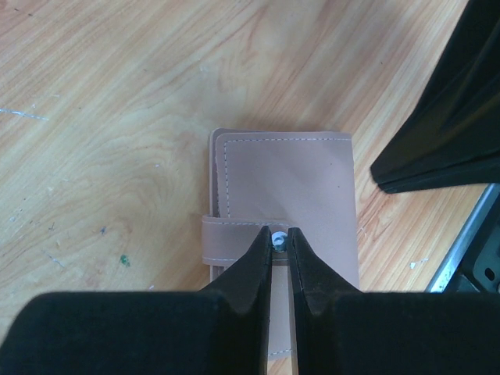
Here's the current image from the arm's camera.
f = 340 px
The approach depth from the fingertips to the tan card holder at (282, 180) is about 2.5 cm.
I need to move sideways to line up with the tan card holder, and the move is 0.1 cm left.
